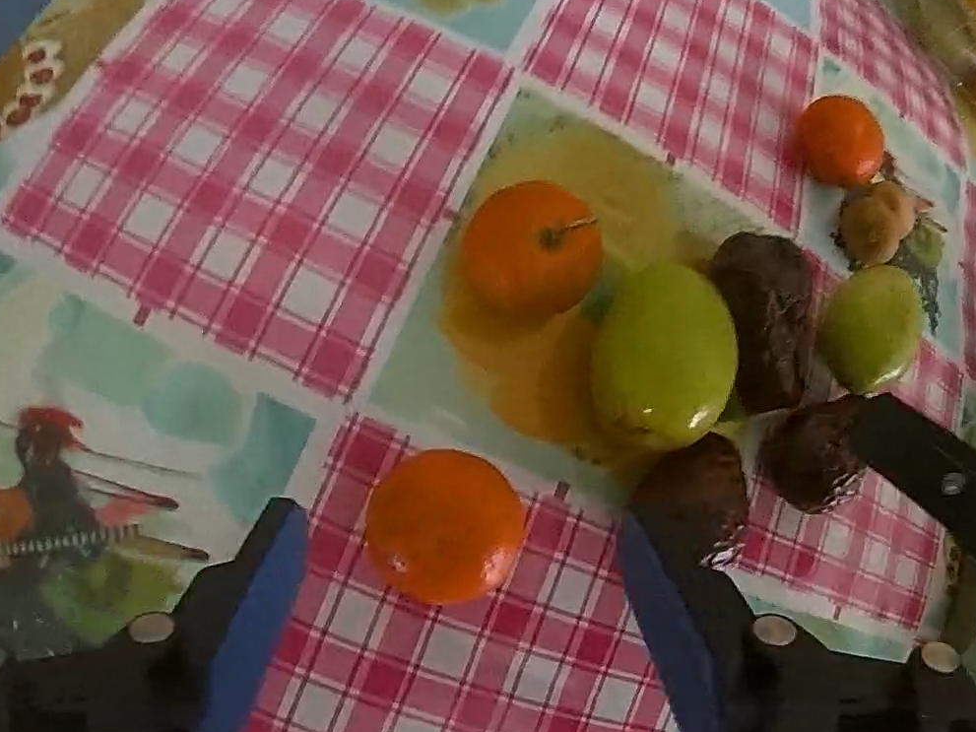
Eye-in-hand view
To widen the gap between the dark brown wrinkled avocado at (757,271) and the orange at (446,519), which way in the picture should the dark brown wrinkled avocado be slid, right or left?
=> right
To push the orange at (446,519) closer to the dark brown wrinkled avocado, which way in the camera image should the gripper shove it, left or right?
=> right
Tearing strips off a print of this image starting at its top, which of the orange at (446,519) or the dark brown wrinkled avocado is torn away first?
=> the dark brown wrinkled avocado
